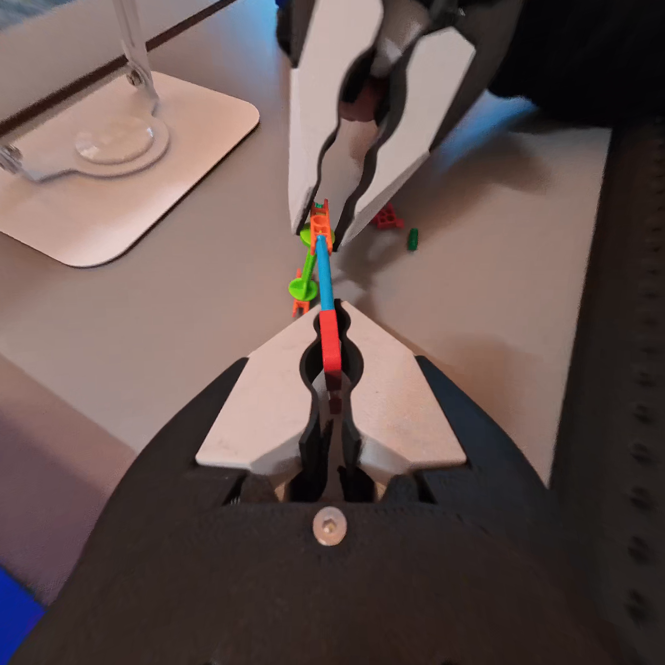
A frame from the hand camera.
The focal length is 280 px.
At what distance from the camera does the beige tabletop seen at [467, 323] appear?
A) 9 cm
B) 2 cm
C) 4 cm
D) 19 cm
D
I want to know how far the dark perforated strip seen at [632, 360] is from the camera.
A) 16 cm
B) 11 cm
A
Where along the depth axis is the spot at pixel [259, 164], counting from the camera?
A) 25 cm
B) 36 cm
A
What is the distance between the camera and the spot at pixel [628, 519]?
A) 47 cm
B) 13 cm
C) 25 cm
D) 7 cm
B
